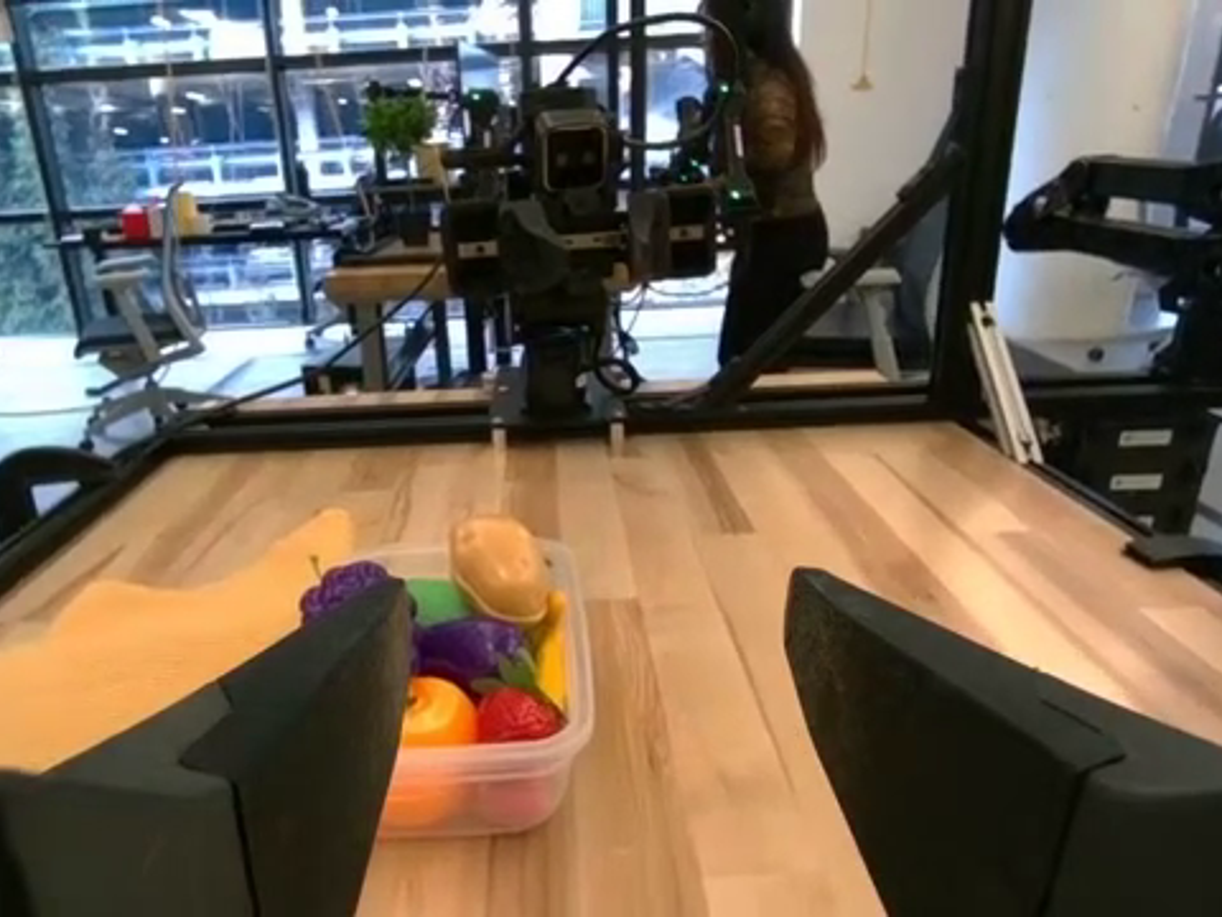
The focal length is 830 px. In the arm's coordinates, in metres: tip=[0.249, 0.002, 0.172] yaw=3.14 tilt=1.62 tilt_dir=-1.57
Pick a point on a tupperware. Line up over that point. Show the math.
Tupperware: at (469, 689)
Spot straight below the gripper: below the picture
Error right in the picture: about -0.036 m
Error up in the picture: about 0.198 m
Picture right, in the arm's axes = (cos(yaw), sin(yaw)) = (cos(3.14), sin(3.14)) = (-1.000, 0.002)
Picture up, in the arm's axes = (-sin(yaw), cos(yaw)) = (-0.002, -1.000)
Move = error right * picture right + error up * picture up = -0.036 * (-1.000, 0.002) + 0.198 * (-0.002, -1.000) = (0.036, -0.198) m
Target = tip + move = (0.249, 0.002) + (0.036, -0.198) = (0.285, -0.196) m
Distance to move = sqrt(0.036^2 + (-0.198)^2) = 0.201 m
Already lined up (within 0.02 m)? 0.201 >= 0.02, so no
